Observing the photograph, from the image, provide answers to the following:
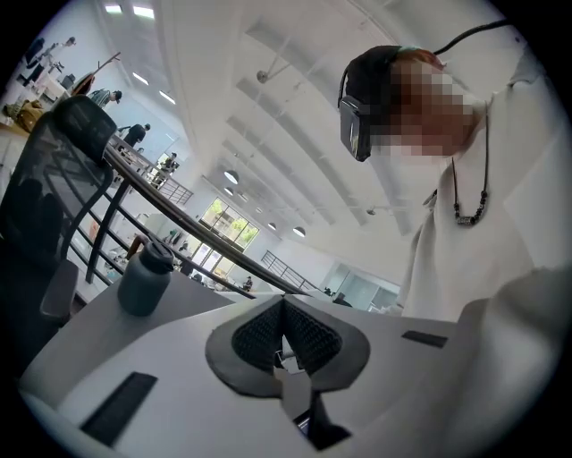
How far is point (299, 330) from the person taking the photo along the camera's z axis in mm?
81

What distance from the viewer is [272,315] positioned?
0.281ft

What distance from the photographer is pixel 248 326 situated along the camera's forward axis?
0.065m

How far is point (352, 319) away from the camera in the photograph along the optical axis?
66 mm

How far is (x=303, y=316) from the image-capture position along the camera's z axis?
3.10 inches

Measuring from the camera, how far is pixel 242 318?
0.225 ft

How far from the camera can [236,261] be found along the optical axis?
0.803 meters

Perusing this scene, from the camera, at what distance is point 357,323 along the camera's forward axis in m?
0.063

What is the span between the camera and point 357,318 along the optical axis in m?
0.067

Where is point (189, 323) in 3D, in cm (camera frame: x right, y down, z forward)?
(-5.3, 5.2, 5.6)
